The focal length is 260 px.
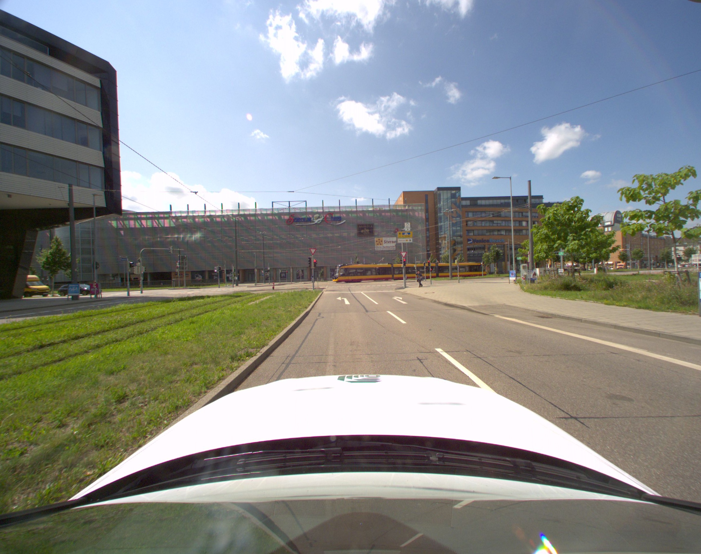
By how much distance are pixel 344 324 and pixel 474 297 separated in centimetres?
971

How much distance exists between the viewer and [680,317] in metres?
7.27

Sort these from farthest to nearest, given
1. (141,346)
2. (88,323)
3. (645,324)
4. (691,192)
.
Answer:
1. (691,192)
2. (88,323)
3. (645,324)
4. (141,346)

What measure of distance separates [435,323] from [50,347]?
9.56 m

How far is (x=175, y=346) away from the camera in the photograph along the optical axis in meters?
5.51

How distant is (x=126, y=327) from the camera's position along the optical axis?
7945 millimetres

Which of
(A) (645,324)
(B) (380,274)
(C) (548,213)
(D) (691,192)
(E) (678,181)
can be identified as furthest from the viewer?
(B) (380,274)

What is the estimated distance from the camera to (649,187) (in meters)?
10.3

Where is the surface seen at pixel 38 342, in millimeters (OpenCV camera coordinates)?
(-7483, 1568, 6201)

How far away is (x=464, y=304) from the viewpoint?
1223cm

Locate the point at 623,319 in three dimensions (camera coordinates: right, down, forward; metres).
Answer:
(7.75, 1.25, 7.58)

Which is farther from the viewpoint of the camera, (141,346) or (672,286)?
(672,286)

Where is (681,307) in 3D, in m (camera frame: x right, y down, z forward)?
(10.15, 1.00, 8.16)

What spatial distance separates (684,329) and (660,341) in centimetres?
127

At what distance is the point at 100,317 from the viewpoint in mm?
10561

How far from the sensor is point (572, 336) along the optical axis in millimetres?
6248

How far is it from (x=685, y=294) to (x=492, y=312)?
230 inches

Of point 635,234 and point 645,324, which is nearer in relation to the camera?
point 645,324

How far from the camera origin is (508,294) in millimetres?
15118

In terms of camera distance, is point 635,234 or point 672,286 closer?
point 672,286

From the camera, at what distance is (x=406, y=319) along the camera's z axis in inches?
354

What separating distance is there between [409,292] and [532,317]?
41.6ft

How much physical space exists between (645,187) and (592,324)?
281 inches
